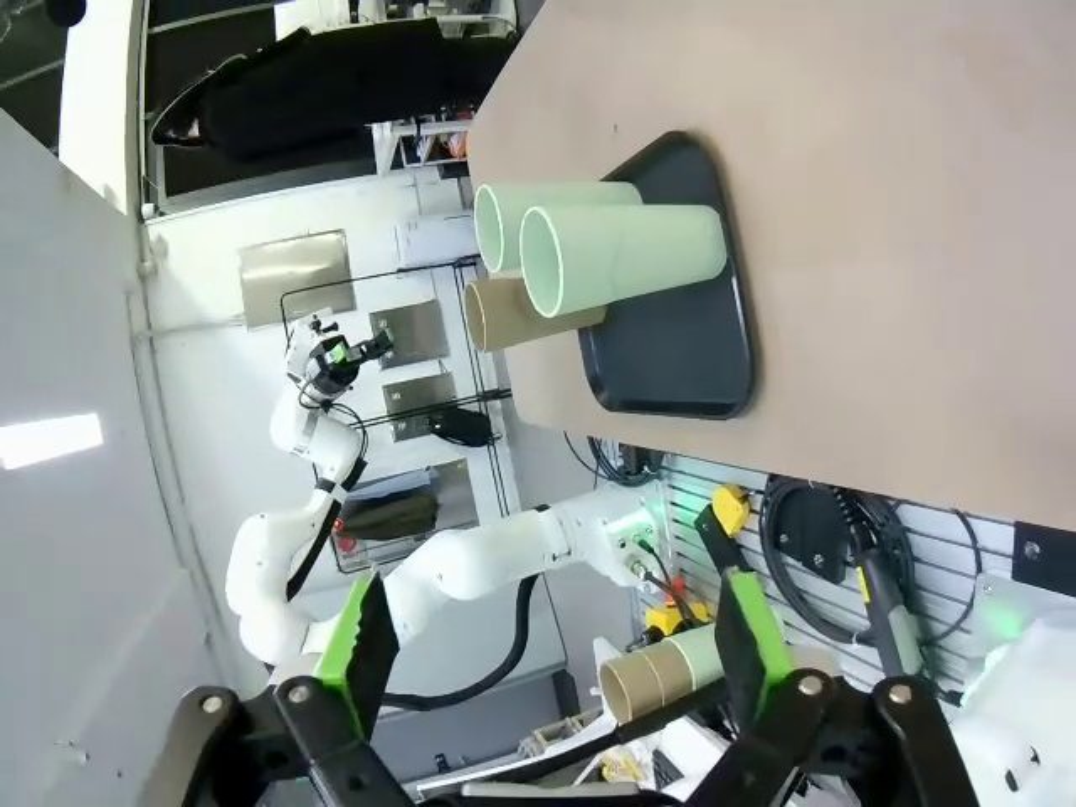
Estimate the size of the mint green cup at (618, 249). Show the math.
Real span ≈ 16.9 cm
Edges: (523, 265), (722, 232)
Span in pixels = sqrt((722 - 523)^2 + (265 - 232)^2) = 202 px
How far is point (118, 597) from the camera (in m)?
2.469
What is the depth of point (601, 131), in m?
0.634
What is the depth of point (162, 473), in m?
3.539
